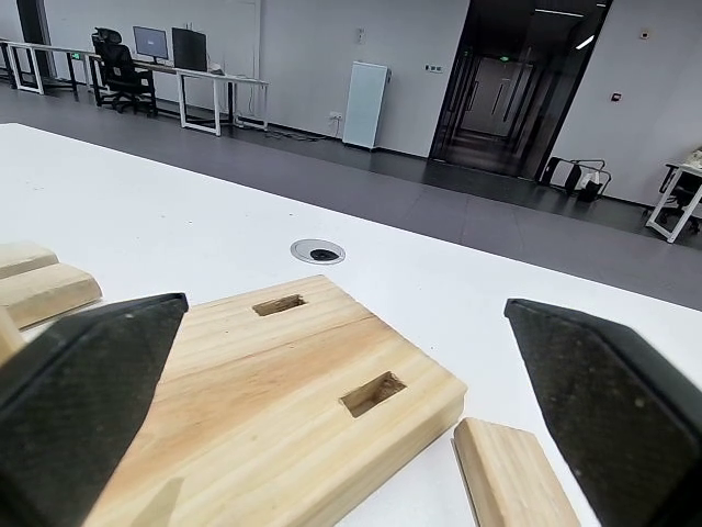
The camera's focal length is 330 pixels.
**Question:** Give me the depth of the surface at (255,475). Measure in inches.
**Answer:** Maybe 4.6 inches.

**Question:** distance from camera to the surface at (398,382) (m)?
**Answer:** I'd estimate 0.164 meters.

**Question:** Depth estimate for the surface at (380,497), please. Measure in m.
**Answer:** The depth is 0.137 meters.

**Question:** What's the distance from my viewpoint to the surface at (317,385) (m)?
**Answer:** I'd estimate 0.154 meters.

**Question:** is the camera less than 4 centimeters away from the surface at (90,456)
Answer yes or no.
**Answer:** No.

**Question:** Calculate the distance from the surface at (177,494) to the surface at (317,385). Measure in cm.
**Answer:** The distance is about 6.5 centimeters.

